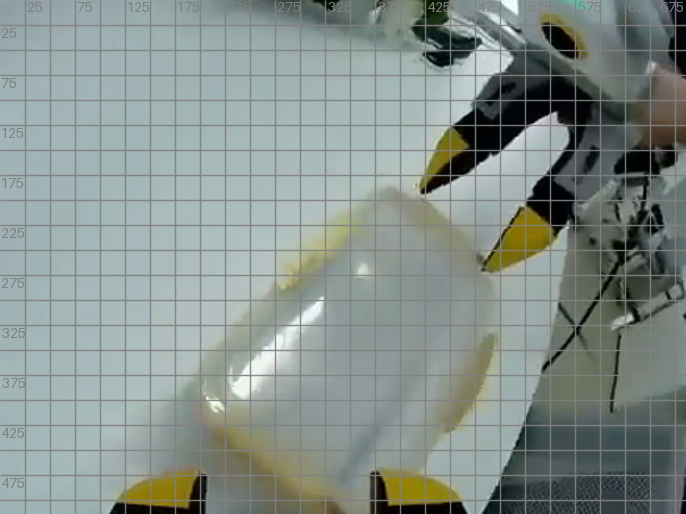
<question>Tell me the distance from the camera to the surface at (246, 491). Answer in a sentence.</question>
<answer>The camera sees the surface at (246, 491) at a depth of 0.160 metres.</answer>
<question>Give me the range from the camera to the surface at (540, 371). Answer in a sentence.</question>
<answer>The surface at (540, 371) sits 0.316 metres from the camera.</answer>
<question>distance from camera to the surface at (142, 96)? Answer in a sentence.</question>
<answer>The estimated depth of the surface at (142, 96) from the camera is 0.276 metres.</answer>
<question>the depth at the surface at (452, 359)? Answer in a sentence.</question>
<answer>Seen from the camera, the surface at (452, 359) lies at a depth of 0.268 metres.</answer>
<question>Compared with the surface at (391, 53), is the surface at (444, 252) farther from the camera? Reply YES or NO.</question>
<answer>NO</answer>
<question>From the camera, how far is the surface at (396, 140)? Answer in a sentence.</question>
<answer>Along the camera's viewing axis, the surface at (396, 140) is 0.385 metres out.</answer>
